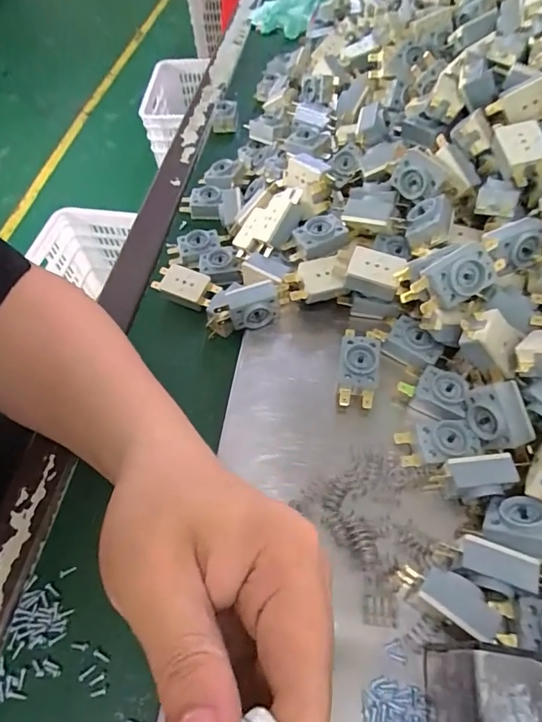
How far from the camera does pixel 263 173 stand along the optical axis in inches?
17.14

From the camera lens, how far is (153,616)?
136 mm

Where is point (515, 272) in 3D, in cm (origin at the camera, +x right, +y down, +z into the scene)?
(15.9, -5.7, 29.3)

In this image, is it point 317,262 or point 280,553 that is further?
point 317,262

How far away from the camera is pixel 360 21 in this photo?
56.4 centimetres

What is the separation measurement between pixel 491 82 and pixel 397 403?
0.843 ft

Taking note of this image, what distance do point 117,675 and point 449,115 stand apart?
43.5 cm

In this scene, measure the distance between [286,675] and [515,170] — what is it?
31.7cm

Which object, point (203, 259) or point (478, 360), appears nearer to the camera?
point (478, 360)

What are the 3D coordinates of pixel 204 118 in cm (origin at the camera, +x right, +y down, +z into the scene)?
(-8.2, -29.9, 55.7)

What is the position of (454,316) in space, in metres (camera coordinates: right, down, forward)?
(0.114, -0.027, 0.282)

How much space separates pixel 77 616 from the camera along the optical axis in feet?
0.867

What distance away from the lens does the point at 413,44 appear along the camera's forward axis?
42.7cm

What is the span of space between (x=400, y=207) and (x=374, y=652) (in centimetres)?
28.7

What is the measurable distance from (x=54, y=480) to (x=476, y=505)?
272mm

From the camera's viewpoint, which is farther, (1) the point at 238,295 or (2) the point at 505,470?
(1) the point at 238,295

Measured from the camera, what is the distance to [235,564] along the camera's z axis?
0.475 feet

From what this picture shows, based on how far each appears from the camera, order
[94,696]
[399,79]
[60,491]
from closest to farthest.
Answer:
[94,696] < [60,491] < [399,79]

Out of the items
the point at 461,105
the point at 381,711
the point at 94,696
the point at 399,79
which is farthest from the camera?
the point at 399,79

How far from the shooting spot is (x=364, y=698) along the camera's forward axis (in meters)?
0.218

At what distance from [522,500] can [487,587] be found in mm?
51

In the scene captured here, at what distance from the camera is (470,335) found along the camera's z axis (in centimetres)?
26.3

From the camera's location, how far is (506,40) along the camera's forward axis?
0.365m
